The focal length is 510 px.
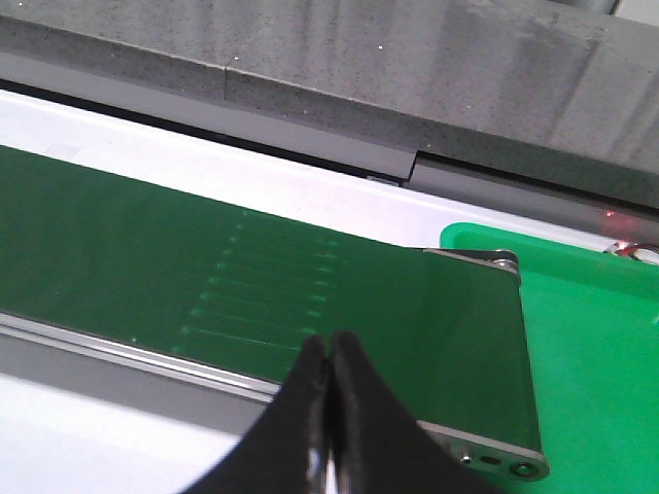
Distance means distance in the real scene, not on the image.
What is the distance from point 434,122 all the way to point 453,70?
5.80 inches

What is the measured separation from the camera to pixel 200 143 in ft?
1.904

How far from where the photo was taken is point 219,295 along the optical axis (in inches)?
13.23

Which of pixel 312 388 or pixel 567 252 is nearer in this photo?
pixel 312 388

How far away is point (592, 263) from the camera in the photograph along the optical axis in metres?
0.494

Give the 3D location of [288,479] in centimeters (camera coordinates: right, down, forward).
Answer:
(-0.5, 3.0, 6.3)

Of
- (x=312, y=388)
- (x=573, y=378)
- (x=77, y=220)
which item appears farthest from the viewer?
(x=573, y=378)

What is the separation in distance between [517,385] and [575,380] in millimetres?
126

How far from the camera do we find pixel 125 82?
0.561m

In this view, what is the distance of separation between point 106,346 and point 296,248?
14.5cm

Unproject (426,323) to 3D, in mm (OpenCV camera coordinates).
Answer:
(69, 61, 347)

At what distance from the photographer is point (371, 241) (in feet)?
1.315

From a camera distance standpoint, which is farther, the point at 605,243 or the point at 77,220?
the point at 605,243

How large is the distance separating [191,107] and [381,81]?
21.5 centimetres

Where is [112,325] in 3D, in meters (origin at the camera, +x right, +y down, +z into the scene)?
(-0.128, 0.054, 0.305)

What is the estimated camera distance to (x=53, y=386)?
340 millimetres

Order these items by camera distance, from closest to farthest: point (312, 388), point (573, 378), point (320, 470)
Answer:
point (320, 470), point (312, 388), point (573, 378)

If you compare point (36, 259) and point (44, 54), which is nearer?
point (36, 259)

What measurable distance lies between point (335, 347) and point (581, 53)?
82.6cm

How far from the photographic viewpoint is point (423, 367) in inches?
12.57

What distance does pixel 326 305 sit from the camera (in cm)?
34.6

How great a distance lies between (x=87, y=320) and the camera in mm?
305

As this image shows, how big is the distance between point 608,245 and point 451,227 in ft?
0.669
